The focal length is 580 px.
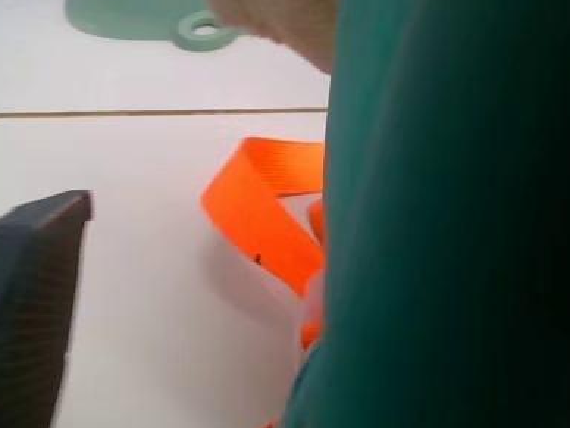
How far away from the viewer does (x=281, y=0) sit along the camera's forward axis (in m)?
0.094

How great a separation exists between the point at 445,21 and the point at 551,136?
12mm

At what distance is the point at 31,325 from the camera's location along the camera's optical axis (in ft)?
0.220

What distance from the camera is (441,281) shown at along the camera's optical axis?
0.168 feet

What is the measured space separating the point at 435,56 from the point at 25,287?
0.169ft

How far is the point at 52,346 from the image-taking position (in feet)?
0.240

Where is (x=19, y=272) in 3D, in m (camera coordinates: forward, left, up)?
(0.067, 0.032, -0.007)

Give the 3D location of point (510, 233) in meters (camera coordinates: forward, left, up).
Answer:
(0.049, -0.018, -0.001)

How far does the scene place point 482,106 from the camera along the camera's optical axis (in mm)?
48

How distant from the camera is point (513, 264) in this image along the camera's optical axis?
1.95 inches

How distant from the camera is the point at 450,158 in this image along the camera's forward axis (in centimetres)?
5.0

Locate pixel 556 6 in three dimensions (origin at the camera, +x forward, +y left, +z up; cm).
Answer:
(4.6, -2.0, 1.6)

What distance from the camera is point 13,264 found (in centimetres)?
6.8

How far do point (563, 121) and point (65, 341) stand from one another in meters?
0.066

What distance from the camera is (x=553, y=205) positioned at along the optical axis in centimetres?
4.8
